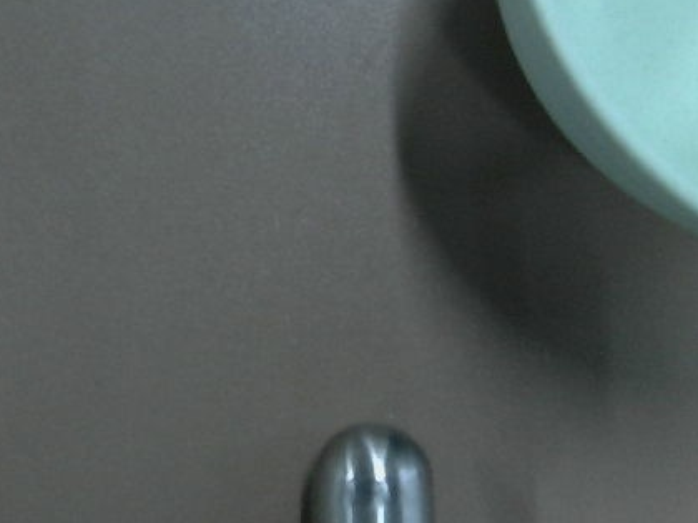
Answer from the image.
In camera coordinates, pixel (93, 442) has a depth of 6.5 inches.
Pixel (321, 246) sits 6.8 inches from the camera.
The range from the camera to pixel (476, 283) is 6.9 inches.
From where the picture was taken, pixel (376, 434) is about 6.2 inches away.
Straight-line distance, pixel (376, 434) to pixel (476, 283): 1.6 inches.
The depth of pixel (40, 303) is 6.4 inches.
